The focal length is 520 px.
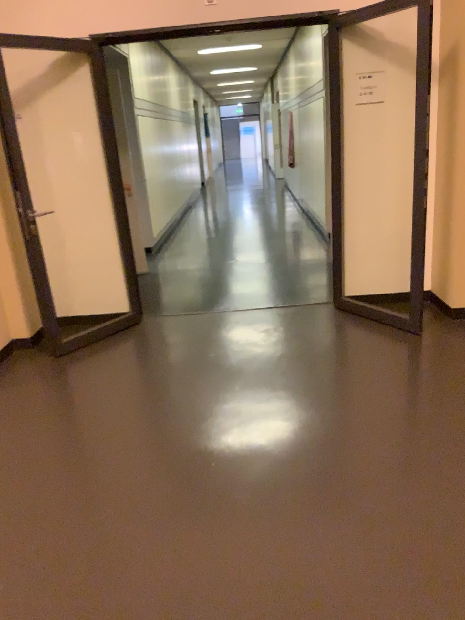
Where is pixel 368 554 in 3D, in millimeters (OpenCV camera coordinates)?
(485, 893, 1839)

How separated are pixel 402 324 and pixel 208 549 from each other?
246cm

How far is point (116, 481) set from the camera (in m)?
2.35

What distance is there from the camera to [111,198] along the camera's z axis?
4.10 m

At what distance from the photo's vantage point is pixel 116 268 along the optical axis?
169 inches

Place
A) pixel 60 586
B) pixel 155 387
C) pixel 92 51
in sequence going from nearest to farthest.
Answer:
pixel 60 586 < pixel 155 387 < pixel 92 51

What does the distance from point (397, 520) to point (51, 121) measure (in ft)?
11.8

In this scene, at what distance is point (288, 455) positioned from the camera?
243 centimetres

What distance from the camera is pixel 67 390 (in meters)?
3.27

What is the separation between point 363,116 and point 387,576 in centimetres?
319

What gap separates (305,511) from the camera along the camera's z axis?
207 centimetres

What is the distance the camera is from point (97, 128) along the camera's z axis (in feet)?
12.9

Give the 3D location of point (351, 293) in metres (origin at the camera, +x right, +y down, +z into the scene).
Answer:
(1.02, -0.09, 4.39)

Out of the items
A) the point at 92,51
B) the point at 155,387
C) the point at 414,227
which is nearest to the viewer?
the point at 155,387

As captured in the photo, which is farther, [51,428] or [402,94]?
[402,94]

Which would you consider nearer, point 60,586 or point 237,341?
point 60,586

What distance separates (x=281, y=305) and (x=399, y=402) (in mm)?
1839

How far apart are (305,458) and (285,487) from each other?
0.22m

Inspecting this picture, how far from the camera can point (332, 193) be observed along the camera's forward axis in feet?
13.2

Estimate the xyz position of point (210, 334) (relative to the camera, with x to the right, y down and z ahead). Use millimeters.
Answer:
(-160, 240, 4004)

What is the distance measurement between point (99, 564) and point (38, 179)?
3.11 metres

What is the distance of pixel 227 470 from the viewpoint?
7.77 ft

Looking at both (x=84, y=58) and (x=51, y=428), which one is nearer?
(x=51, y=428)
